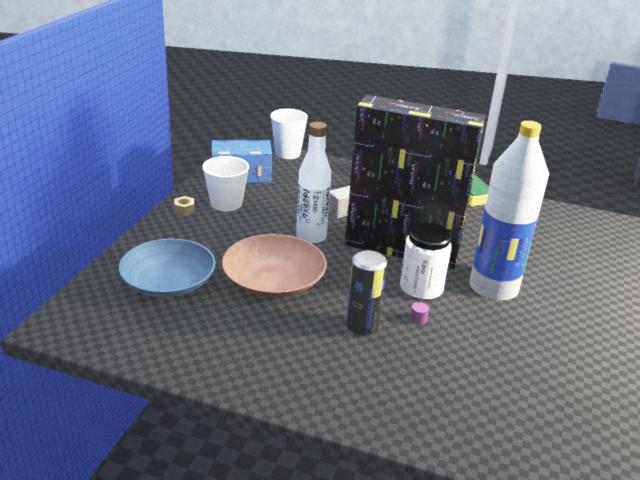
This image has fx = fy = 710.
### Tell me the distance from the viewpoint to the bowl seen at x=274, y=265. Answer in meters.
approximately 1.29 m

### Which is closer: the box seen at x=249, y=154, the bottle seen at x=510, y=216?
the bottle

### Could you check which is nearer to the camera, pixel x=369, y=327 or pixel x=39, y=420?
pixel x=369, y=327

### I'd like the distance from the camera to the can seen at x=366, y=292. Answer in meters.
approximately 1.09 m

